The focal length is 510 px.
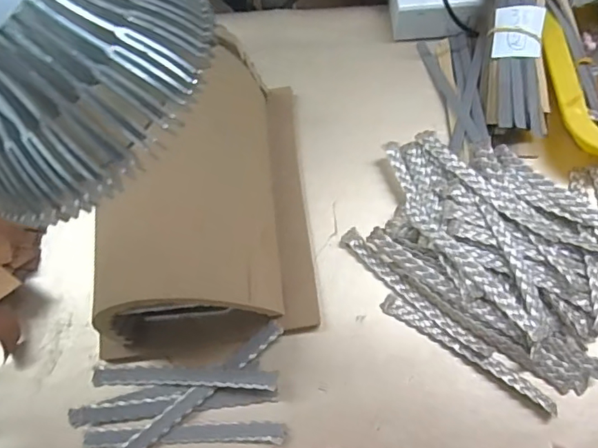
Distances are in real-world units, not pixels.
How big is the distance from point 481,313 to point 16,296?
339 millimetres

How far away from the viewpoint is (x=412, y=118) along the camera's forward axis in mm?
429

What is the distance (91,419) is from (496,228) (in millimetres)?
314

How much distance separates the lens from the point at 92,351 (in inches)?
14.95

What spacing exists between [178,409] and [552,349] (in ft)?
0.863

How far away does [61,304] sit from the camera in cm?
39.7

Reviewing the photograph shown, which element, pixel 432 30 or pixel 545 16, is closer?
pixel 545 16

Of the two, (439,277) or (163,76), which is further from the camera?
(439,277)

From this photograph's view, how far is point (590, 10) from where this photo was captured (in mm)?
420

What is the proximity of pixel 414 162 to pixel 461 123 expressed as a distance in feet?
0.175

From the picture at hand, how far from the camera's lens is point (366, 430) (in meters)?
0.347

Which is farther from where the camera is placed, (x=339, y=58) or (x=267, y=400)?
(x=339, y=58)

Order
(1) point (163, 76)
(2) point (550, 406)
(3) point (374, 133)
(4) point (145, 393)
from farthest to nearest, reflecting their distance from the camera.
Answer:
1. (3) point (374, 133)
2. (4) point (145, 393)
3. (2) point (550, 406)
4. (1) point (163, 76)

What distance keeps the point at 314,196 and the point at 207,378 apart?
15.8 centimetres

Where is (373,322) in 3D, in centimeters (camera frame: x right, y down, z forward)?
(5.5, 7.3, 37.0)

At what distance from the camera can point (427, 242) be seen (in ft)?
1.203

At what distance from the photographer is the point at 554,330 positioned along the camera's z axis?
0.346 meters

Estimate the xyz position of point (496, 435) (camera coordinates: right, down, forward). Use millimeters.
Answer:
(134, 144, 336)

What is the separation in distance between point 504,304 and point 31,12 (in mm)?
323

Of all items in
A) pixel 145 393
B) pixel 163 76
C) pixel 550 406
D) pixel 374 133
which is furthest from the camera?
pixel 374 133

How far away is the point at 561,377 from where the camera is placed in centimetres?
33.7

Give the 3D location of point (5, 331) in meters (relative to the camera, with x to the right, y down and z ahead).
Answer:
(-0.210, 0.078, 0.383)

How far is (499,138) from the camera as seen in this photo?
1.340ft
